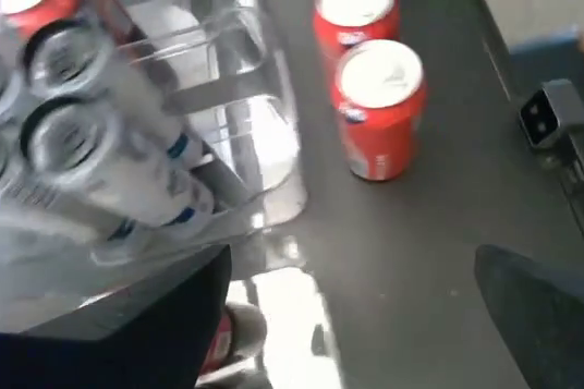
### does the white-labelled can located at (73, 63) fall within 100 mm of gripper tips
nope

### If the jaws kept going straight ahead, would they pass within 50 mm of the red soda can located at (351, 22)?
nope

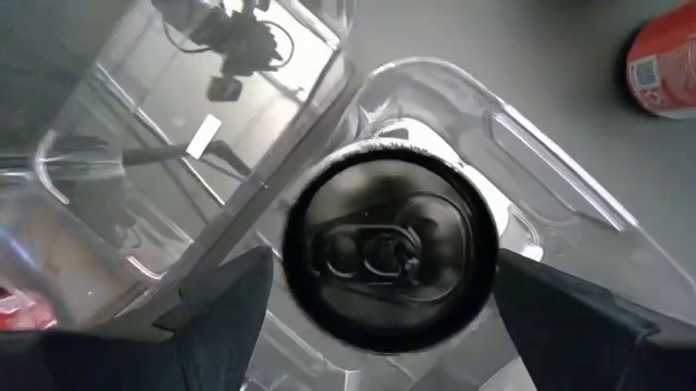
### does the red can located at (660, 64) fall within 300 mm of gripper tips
yep

